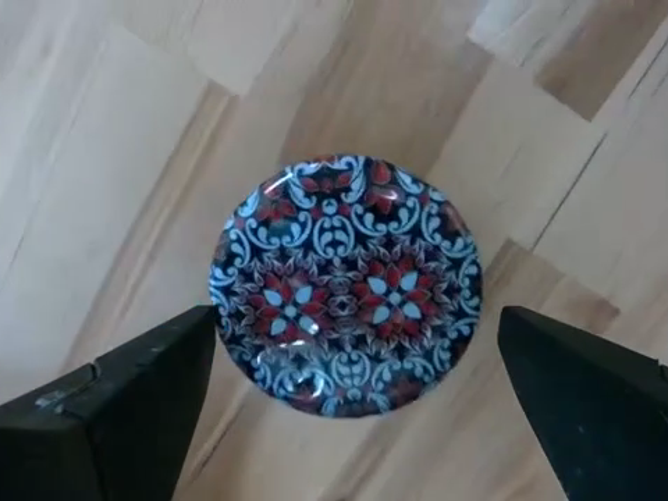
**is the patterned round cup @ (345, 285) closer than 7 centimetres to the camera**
no

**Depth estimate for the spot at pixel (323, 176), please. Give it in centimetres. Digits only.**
10.1

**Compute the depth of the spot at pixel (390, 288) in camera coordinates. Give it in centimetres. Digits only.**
10.5

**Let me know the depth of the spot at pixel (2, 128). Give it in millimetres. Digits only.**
134

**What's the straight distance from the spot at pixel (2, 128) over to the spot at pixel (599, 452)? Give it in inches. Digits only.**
6.8

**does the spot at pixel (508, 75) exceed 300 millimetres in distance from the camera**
no

